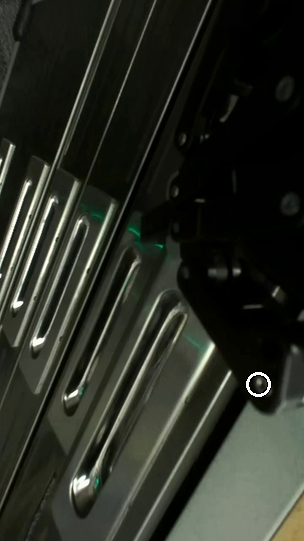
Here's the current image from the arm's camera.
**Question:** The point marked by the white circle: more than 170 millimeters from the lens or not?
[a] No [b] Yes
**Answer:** [a] No

